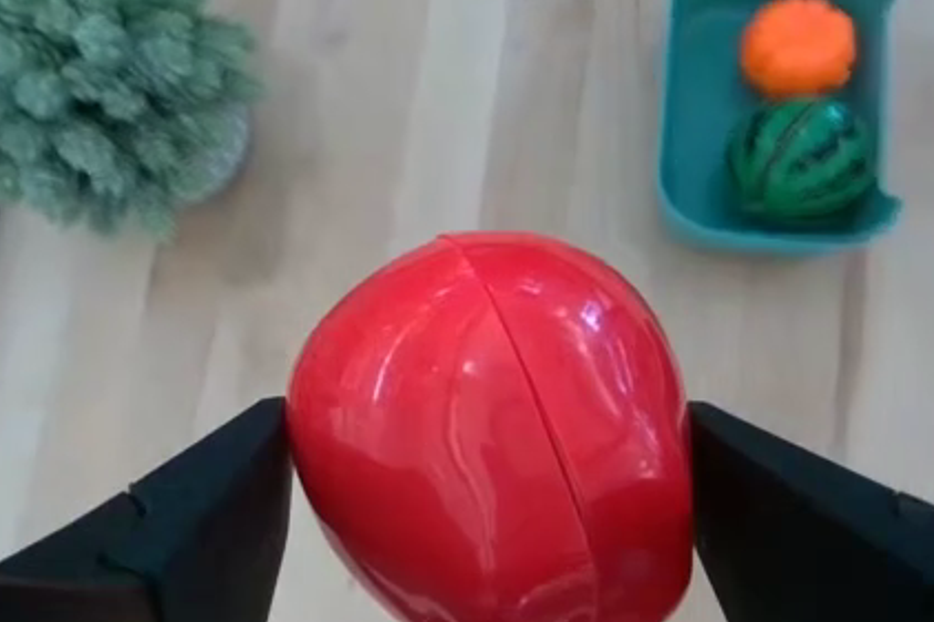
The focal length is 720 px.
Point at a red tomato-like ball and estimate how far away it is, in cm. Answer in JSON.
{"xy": [490, 454], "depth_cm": 8.4}
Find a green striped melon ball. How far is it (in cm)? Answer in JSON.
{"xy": [802, 156], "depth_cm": 31.4}
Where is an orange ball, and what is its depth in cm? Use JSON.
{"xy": [800, 45], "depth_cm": 34.1}
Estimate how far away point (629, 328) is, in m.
0.095
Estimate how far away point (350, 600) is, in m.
0.373
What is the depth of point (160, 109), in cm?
32.5
